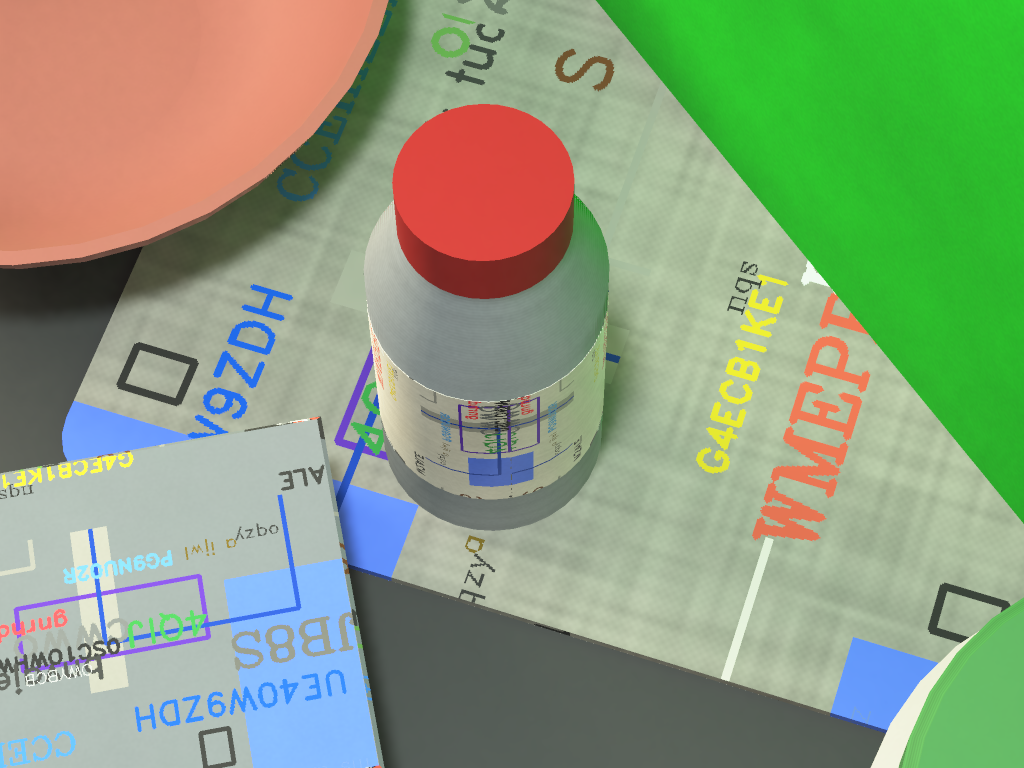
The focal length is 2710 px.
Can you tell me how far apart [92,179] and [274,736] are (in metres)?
0.140

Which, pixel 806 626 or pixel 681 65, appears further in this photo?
pixel 681 65

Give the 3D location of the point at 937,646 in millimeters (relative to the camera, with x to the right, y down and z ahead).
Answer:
(80, 49, 510)

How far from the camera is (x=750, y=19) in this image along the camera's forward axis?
1.670ft

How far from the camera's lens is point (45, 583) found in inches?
18.99

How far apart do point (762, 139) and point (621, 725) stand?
11.9 centimetres

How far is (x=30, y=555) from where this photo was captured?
48.5 centimetres

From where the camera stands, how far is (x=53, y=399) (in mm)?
537

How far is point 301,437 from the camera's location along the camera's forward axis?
0.495 m

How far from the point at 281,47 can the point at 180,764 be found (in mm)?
164

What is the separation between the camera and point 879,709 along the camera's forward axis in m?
0.505

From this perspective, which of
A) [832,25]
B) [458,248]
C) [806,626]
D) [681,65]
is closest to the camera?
[458,248]

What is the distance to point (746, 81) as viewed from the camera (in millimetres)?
527

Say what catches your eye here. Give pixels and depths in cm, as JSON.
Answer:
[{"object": "bottle", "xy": [488, 320], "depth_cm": 45.4}]

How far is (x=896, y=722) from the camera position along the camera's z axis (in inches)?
15.20

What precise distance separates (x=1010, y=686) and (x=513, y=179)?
127 mm

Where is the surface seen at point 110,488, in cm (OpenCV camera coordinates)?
(-7.3, 1.9, 49.0)

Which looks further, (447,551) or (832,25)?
(447,551)
